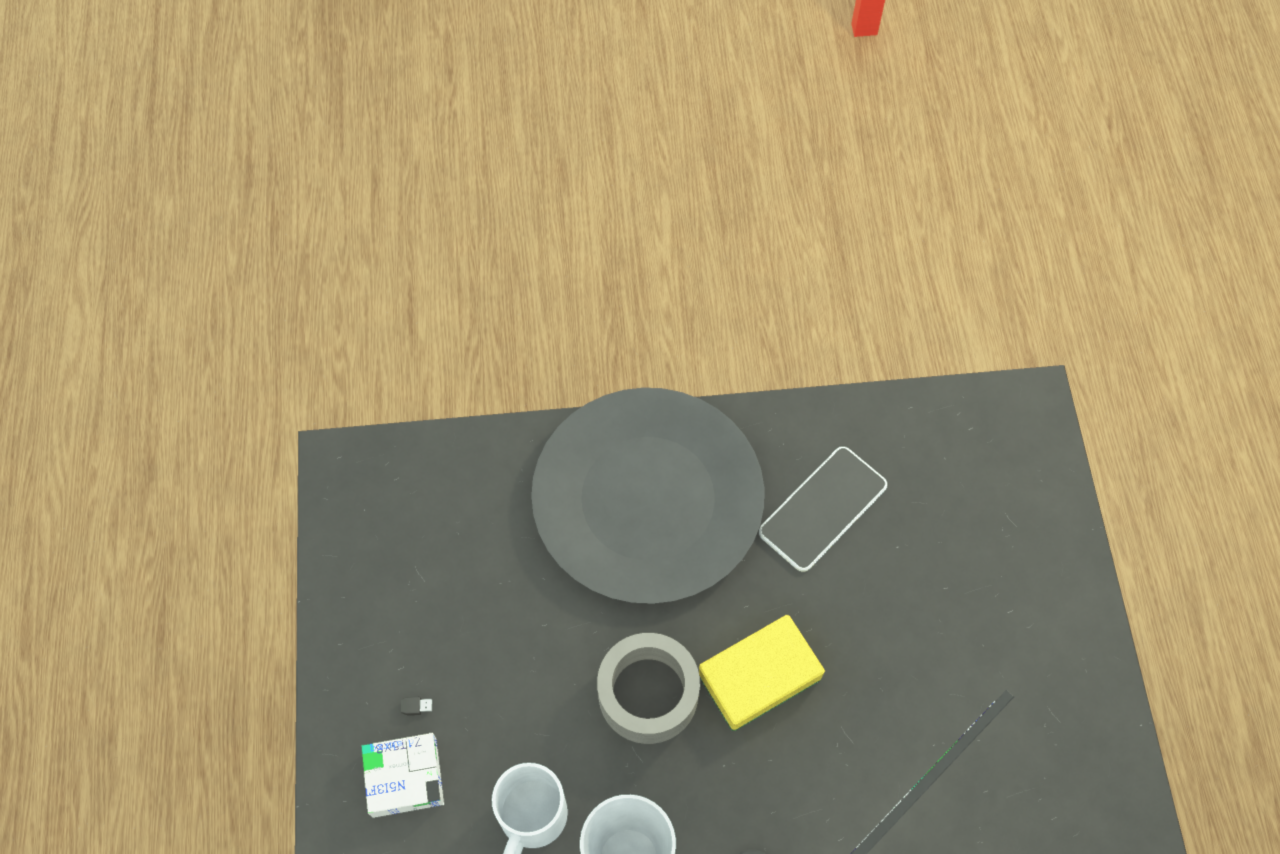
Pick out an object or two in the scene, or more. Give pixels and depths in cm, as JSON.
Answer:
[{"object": "phone", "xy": [822, 509], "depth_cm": 158.3}]

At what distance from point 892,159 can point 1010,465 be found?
124.6 centimetres

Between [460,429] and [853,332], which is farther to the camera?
[853,332]

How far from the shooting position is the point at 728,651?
1.487 meters

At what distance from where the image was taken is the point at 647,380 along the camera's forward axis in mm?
2523

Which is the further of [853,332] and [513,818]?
[853,332]

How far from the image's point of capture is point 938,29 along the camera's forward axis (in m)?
2.859

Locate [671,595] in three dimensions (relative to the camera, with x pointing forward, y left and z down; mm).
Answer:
(1529, -34, 183)

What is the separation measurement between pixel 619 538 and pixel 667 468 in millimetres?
101

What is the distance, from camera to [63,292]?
2603 millimetres

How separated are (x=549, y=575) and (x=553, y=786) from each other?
0.768 ft

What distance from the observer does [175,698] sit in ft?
7.485

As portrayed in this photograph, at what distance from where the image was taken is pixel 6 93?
2795 mm

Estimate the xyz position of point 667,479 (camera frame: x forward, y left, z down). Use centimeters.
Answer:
(160.3, -3.1, 6.0)

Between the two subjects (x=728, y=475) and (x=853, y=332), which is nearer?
(x=728, y=475)

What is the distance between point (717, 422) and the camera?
5.309ft

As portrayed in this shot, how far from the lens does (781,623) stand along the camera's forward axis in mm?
1500

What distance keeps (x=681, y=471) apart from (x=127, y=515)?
1.235 meters
